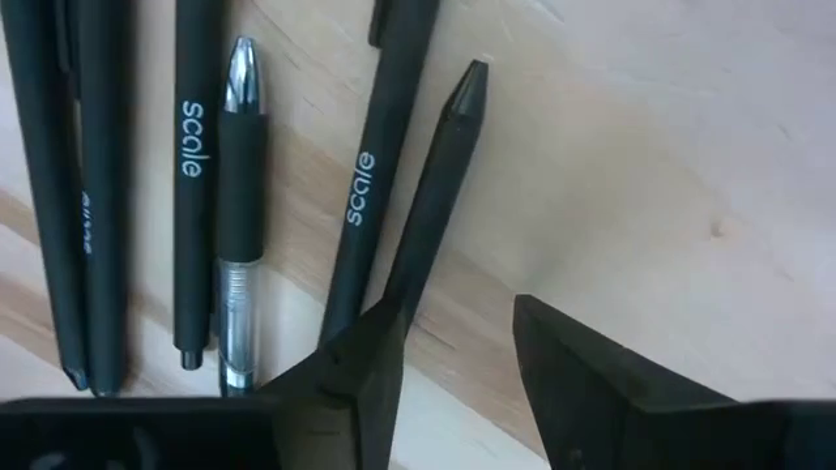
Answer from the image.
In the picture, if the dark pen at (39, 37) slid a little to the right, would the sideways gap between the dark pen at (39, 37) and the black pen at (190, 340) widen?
no
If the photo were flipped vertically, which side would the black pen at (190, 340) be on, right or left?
left
